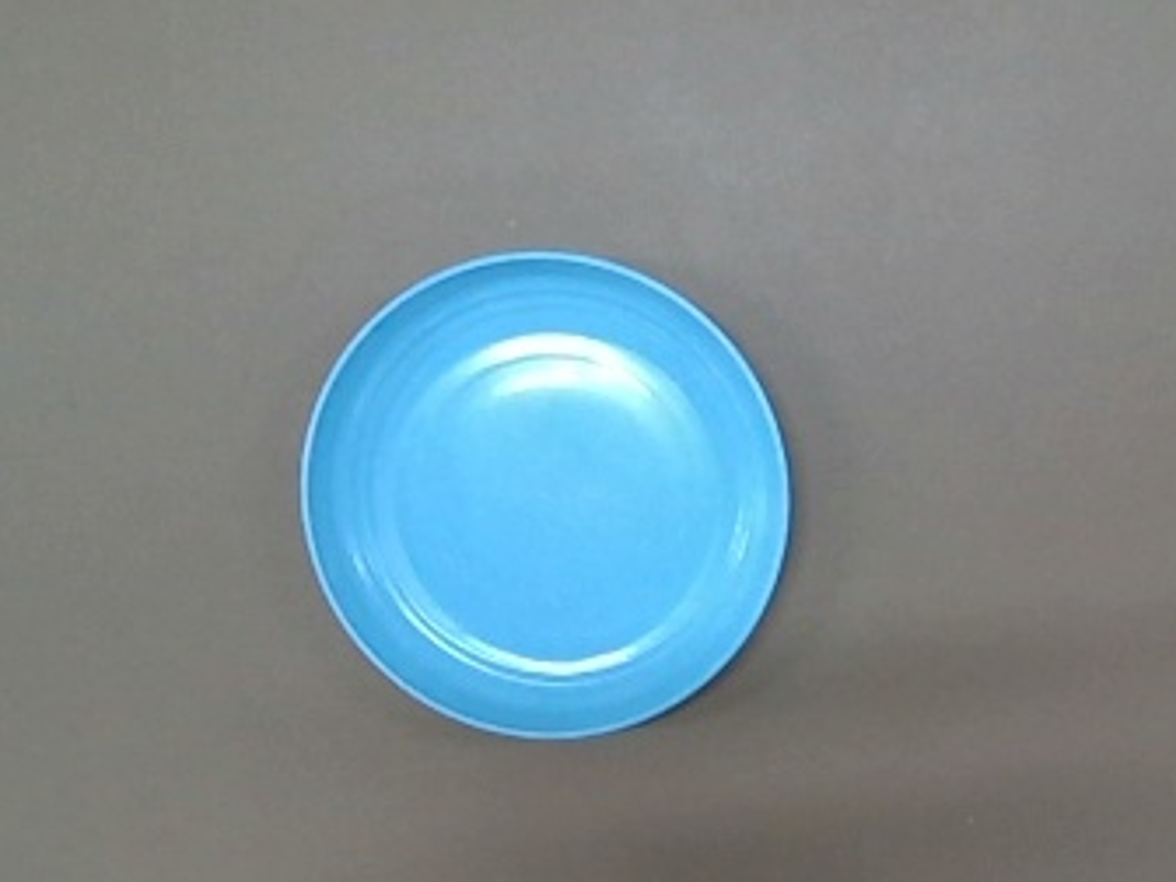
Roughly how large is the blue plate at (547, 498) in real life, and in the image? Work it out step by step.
True size ≈ 19.7 cm
Opposite edges: (544, 253), (544, 736)
Size in the image = 736 − 253 = 483 px
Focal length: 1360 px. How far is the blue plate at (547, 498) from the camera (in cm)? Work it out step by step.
Distance from the camera = focal length × true size ÷ size in the image = 1360 × 19.7 ÷ 483 = 55.5 cm
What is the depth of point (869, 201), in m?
0.552
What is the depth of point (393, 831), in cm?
59.7
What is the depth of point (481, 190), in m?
0.552
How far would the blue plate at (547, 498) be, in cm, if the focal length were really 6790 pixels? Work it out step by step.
Distance from the camera = focal length × true size ÷ size in the image = 6790 × 19.7 ÷ 483 = 276.9 cm
